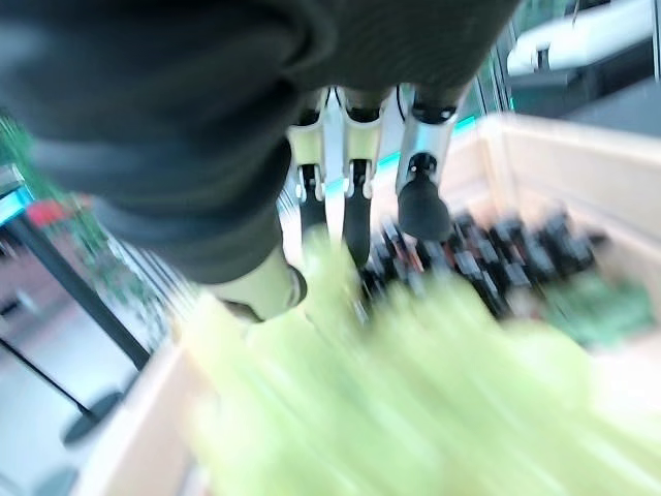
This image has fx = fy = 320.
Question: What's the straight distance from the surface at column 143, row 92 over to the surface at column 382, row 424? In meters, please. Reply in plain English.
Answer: The estimated distance from the surface at column 382, row 424 to the surface at column 143, row 92 is 0.15 m.

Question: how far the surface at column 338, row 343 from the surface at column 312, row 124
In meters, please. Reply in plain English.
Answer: The Euclidean distance from the surface at column 338, row 343 to the surface at column 312, row 124 measures 0.11 m.

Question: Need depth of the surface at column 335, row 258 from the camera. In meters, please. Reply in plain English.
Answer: The depth of the surface at column 335, row 258 is 0.19 m.

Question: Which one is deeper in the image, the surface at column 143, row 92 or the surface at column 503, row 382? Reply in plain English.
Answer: When the surface at column 503, row 382 and the surface at column 143, row 92 are compared by camera distance, the farther is the surface at column 503, row 382.

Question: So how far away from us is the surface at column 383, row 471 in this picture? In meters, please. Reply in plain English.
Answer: The estimated depth of the surface at column 383, row 471 from the camera is 0.13 m.

